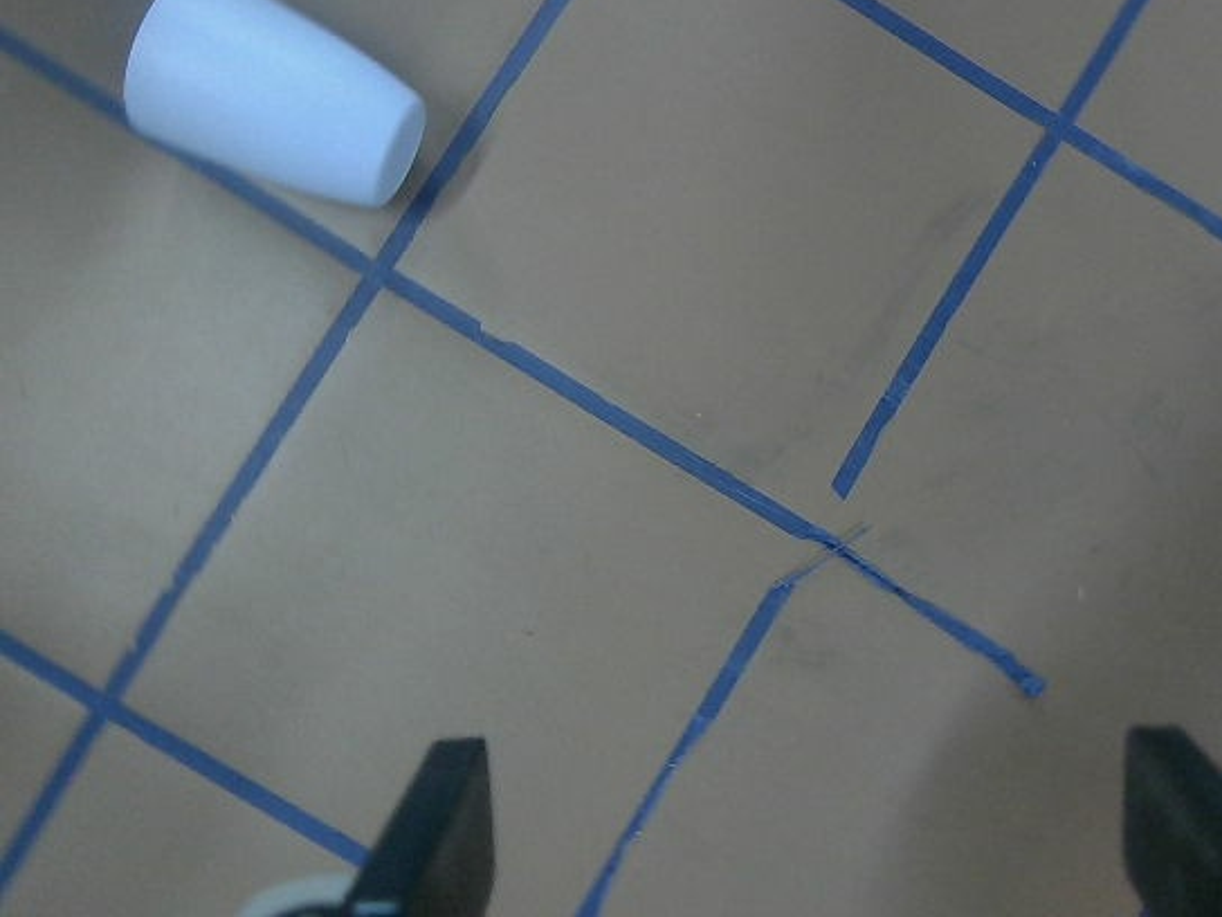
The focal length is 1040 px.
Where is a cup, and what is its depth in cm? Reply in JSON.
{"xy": [236, 79], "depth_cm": 43.1}
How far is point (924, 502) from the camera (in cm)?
51.0
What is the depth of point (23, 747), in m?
0.481
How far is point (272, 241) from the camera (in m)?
0.498
